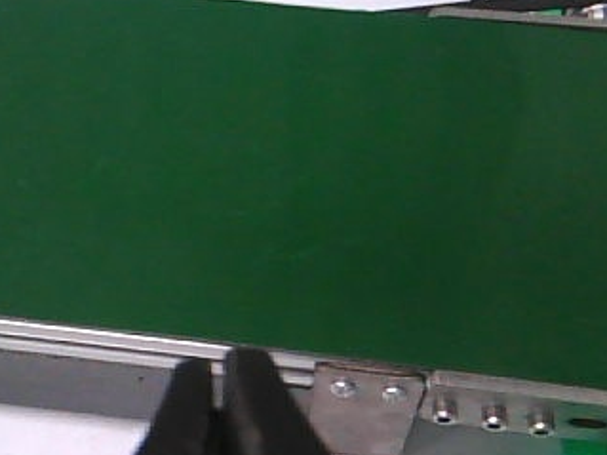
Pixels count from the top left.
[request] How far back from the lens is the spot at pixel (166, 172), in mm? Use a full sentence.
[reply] Looking through the camera, the spot at pixel (166, 172) is about 323mm away.
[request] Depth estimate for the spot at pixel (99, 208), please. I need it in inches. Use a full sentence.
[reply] From where the picture was taken, the spot at pixel (99, 208) is about 12in away.
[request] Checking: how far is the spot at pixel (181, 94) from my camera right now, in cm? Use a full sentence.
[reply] Along the camera's viewing axis, the spot at pixel (181, 94) is 34cm out.
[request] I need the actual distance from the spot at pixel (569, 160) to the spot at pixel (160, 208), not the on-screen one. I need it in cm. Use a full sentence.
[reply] The distance separating the spot at pixel (569, 160) and the spot at pixel (160, 208) is roughly 14cm.
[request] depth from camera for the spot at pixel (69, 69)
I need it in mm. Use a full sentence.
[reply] In this image, the depth of the spot at pixel (69, 69) is roughly 345mm.
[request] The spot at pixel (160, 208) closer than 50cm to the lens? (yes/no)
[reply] yes
